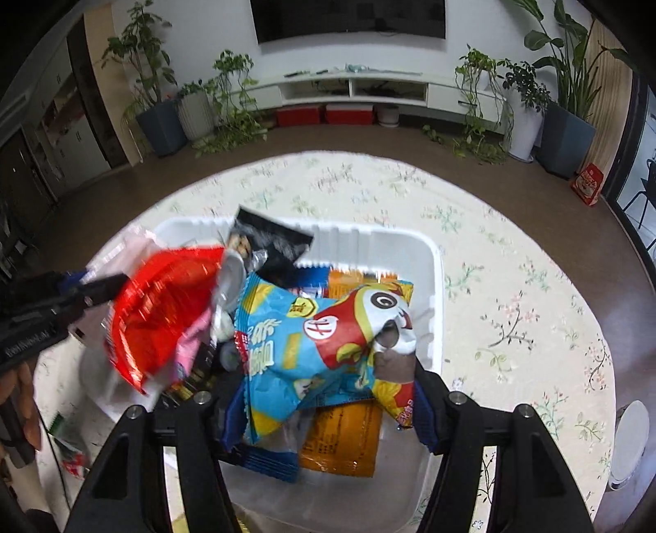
Along the camera's viewing axis, the red packet at (160, 311) is 0.120 meters out.
The depth of point (219, 468) is 0.049 meters.
Measured from the camera, the farther of point (383, 235) and point (340, 199) is point (340, 199).
Subtracting the depth of point (330, 402) from that of point (201, 274) gives 0.029 meters.
Point (330, 402) and point (201, 274) are 0.100 meters apart.
As for point (397, 257) and point (389, 311), the farther away is point (397, 257).
